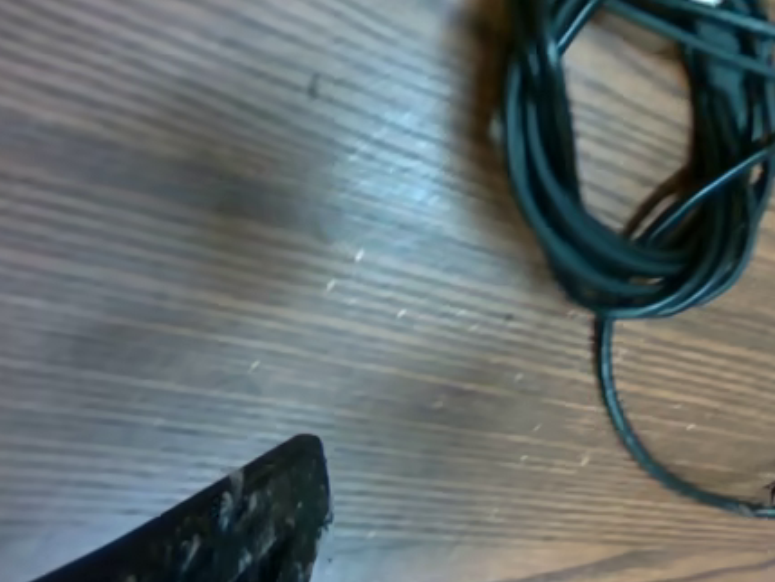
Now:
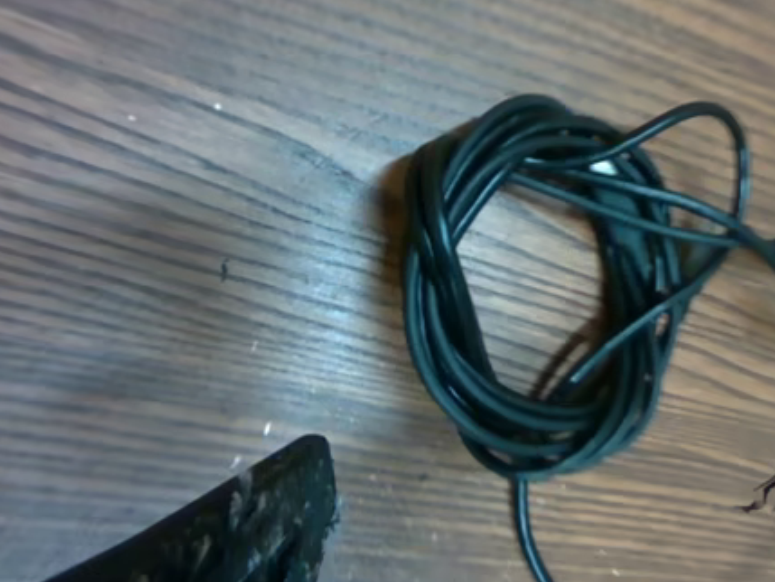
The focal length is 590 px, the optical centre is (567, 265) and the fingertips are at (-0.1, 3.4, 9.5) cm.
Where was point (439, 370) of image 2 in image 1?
[536, 196]
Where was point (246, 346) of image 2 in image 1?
[337, 170]
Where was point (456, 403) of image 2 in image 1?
[551, 233]
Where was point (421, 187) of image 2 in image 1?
out of view
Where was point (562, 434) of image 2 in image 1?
[653, 279]
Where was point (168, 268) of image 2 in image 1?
[258, 80]
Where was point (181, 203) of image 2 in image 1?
[266, 11]
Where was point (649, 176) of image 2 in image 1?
[754, 8]
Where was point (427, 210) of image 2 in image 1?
[532, 17]
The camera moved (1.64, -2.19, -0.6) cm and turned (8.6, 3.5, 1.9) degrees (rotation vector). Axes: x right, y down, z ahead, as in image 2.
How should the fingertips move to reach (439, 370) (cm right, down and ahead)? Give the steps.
Match in image 1: (536, 196)
Lens distortion: small
Corrected for the turn = (536, 196) rotated by (-8.6, -3.5, -1.9) degrees = (499, 286)
Shift in y = 286 − 370 = -84 px
Pixels from centre = 286 − 265 = 21 px
Depth = (focal length × move down − pixels from centre × move ahead) ÷ shift = (590 × (-2.19) − 21 × (-0.6)) ÷ (-84) = (-1292.1 − (-12.6)) ÷ (-84) = -1279.5 ÷ (-84) = 15.2 cm
Right of the camera = (x − centre x) × depth ÷ focal length = (439 − 567) × 15.2 ÷ 590 = -3.3 cm
Down from the camera = (y − centre y) × depth ÷ focal length = (370 − 265) × 15.2 ÷ 590 = 2.7 cm
From the fingertips = (right, down, depth) − fingertips = (-3.3, 2.7, 15.2) − (-0.1, 3.4, 9.5) = (-3.2, -0.7, 5.7) cm
Between the fingers? no
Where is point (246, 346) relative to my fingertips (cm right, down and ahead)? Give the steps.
Match in image 1: (337, 170)
Lens distortion: small
Corrected for the turn = (337, 170) rotated by (-8.6, -3.5, -1.9) degrees = (296, 266)
Shift in y = 266 − 346 = -80 px
Pixels from centre = 266 − 265 = 1 px
Depth = (focal length × move down − pixels from centre × move ahead) ÷ shift = (590 × (-2.19) − 1 × (-0.6)) ÷ (-80) = (-1292.1 − (-0.6)) ÷ (-80) = -1291.5 ÷ (-80) = 16.1 cm
Right of the camera = (x − centre x) × depth ÷ focal length = (246 − 567) × 16.1 ÷ 590 = -8.8 cm
Down from the camera = (y − centre y) × depth ÷ focal length = (346 − 265) × 16.1 ÷ 590 = 2.2 cm
From the fingertips = (right, down, depth) − fingertips = (-8.8, 2.2, 16.1) − (-0.1, 3.4, 9.5) = (-8.7, -1.2, 6.6) cm
Between the fingers? no
